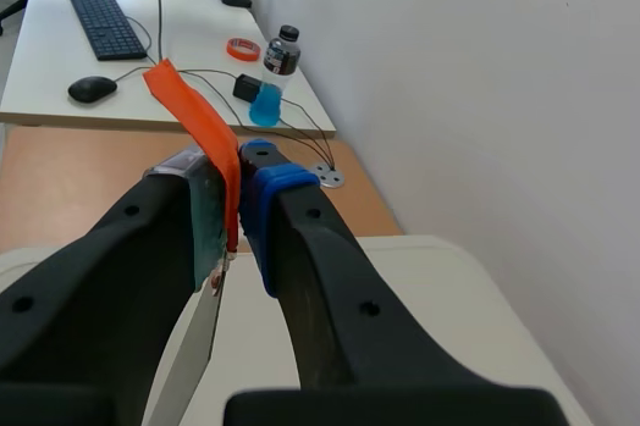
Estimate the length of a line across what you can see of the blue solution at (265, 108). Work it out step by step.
True span ≈ 9.4 cm
Endpoints: (261, 126), (272, 85)
Span in pixels = √((272 - 261)² + (126 - 85)²) = 42 px
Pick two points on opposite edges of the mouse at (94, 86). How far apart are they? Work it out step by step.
True span ≈ 8.8 cm
Endpoints: (72, 98), (110, 79)
Span in pixels = √((110 - 72)² + (98 - 79)²) = 42 px
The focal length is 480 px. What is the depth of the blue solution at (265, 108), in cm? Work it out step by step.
Distance = focal length · true span / span in pixels = 480 · 9.4 / 42 = 107.4 cm
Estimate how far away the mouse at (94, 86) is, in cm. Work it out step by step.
Distance = focal length · true span / span in pixels = 480 · 8.8 / 42 = 100.6 cm
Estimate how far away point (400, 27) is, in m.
0.939
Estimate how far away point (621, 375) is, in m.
0.549
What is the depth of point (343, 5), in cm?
113.5
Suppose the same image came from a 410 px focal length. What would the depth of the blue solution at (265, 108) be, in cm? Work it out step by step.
Distance = focal length · true span / span in pixels = 410 · 9.4 / 42 = 91.8 cm
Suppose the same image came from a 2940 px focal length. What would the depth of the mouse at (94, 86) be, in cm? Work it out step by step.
Distance = focal length · true span / span in pixels = 2940 · 8.8 / 42 = 616.0 cm
